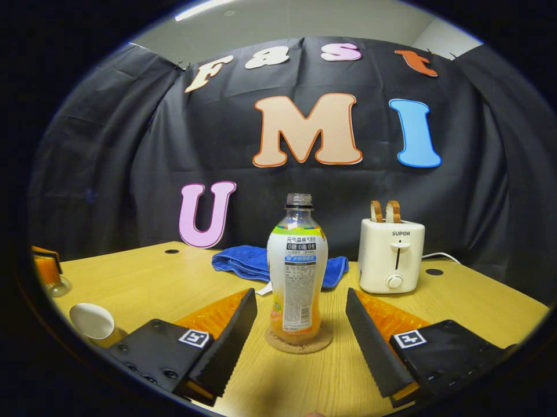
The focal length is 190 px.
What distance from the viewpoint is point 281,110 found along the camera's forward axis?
0.619 meters

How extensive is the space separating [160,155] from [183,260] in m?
0.639

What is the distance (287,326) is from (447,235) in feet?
2.014

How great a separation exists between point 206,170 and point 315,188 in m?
0.474

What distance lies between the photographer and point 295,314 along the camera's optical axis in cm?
17.8

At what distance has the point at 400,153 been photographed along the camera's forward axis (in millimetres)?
489

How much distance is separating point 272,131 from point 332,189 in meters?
0.331

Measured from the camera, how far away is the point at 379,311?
96mm

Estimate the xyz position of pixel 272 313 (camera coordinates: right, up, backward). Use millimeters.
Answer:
(-12, -148, -198)

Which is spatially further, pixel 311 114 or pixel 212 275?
pixel 311 114

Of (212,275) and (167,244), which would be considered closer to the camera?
(212,275)

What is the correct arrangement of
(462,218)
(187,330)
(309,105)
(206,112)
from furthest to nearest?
(206,112)
(309,105)
(462,218)
(187,330)

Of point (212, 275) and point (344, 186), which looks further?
point (344, 186)

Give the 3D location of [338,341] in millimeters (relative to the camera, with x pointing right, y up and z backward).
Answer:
(76, -217, -189)

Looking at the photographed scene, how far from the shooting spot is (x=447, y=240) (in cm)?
42.8

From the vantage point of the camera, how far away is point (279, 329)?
187 millimetres

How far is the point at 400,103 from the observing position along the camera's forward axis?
18.48 inches

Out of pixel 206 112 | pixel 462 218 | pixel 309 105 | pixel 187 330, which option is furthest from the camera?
pixel 206 112

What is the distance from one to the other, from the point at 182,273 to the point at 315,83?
2.910ft

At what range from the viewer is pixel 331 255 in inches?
23.38

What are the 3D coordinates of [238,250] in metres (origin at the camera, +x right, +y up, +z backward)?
(-0.132, -0.151, -0.572)

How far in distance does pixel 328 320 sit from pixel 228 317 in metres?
0.235

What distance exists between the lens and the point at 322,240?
17.9 cm
